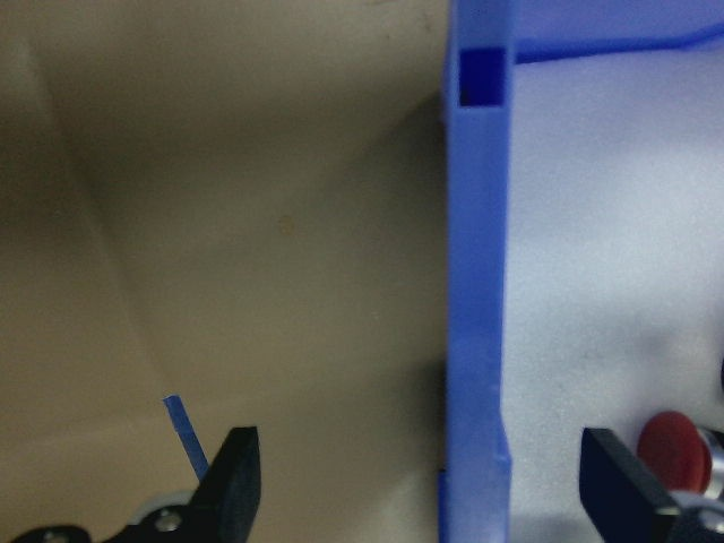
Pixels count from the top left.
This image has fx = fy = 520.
the spot at pixel <319, 433> distance from viewpoint (millimetres): 270
point-to-point distance the spot at pixel <476, 41>–the spot at pixel <122, 279> (millimetres): 227
the spot at pixel <122, 279> distance to camera (millimetres): 264
straight-line distance the spot at pixel <70, 216> to the spot at pixel <106, 91> (millimetres): 64
distance the spot at pixel <93, 208> to the spot at pixel <319, 433> (millimetres): 158
camera-to-spot at pixel <70, 216> distance (millimetres): 257
